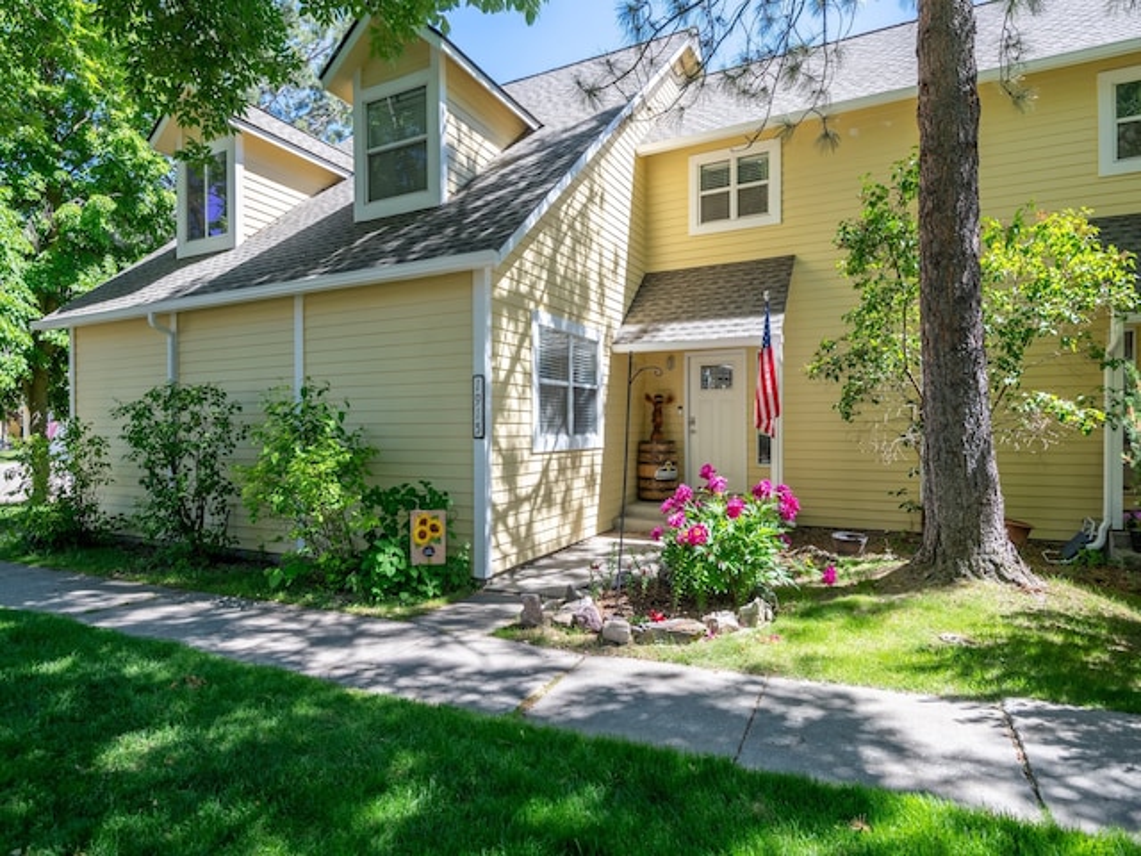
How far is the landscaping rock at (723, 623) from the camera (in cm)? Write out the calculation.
Edge pixels: (704, 623), (737, 618)
Real size: about 24.8 cm
Size in the image = sqrt((737 - 704)^2 + (623 - 618)^2) = 33 px
Focal length: about 640 px
Depth = focal length * real size / size in the image = 640 * 24.8 / 33 = 481.0 cm
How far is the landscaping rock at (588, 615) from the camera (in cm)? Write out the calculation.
Edge pixels: (588, 597), (588, 631)
Real size: about 25.6 cm
Size in the image = 631 - 597 = 34 px
Depth = focal length * real size / size in the image = 640 * 25.6 / 34 = 481.9 cm
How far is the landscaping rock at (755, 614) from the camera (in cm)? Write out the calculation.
Edge pixels: (737, 613), (773, 613)
Real size: about 27.1 cm
Size in the image = 773 - 737 = 36 px
Depth = focal length * real size / size in the image = 640 * 27.1 / 36 = 481.8 cm
